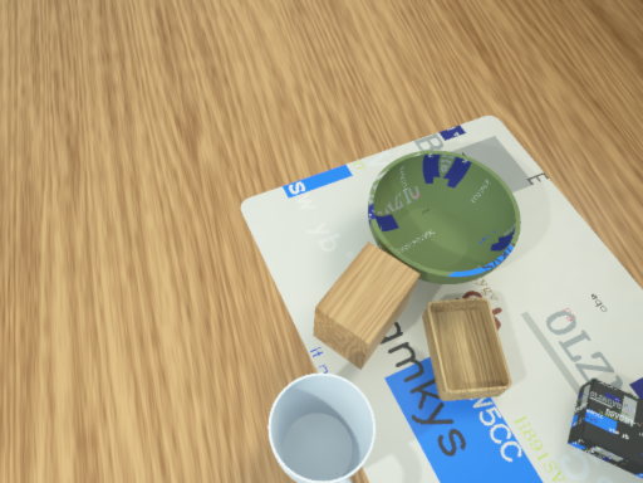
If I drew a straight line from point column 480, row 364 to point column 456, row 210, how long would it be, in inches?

6.1

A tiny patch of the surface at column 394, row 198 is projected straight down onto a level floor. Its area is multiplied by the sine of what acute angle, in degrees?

43

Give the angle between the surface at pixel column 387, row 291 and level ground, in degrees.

0

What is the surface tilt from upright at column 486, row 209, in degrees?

37

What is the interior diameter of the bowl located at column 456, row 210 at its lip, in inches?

5.0

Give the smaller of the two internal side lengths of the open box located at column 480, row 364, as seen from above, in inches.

2.0

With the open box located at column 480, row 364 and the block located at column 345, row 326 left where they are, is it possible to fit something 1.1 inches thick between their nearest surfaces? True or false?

False

